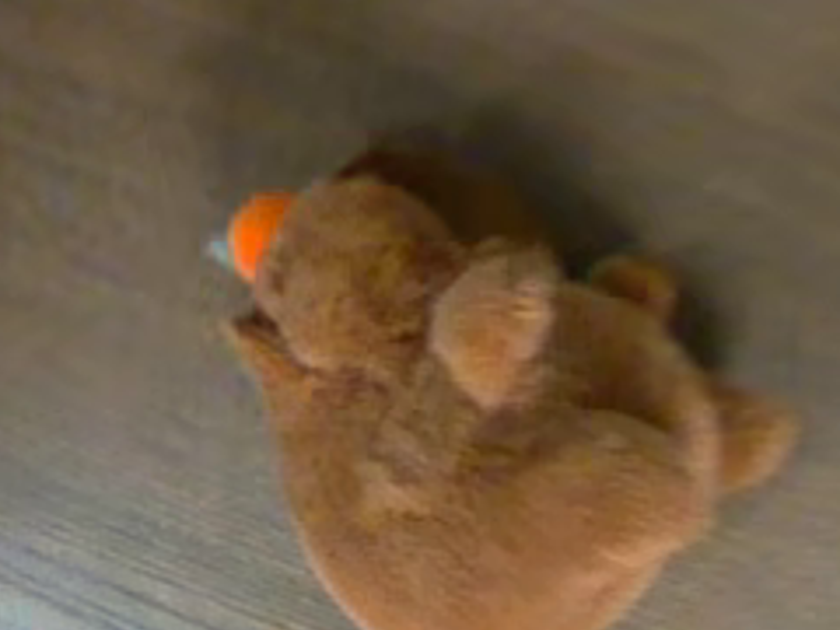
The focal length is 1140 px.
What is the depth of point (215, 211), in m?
0.297
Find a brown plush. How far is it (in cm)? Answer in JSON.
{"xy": [516, 446], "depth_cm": 21.4}
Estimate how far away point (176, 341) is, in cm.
30.3
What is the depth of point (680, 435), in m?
0.226
